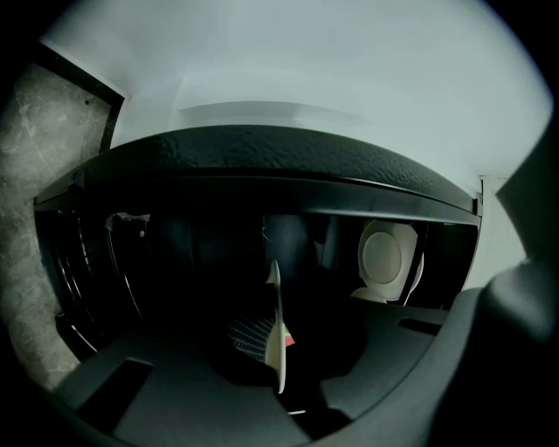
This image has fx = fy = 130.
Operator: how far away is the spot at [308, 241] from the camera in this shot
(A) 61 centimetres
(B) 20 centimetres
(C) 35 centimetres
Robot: C
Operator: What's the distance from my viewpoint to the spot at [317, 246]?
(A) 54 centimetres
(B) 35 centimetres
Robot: B
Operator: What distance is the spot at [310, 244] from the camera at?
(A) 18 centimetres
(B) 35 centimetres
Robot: B
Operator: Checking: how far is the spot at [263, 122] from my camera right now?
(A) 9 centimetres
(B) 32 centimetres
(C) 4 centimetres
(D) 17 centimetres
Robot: B
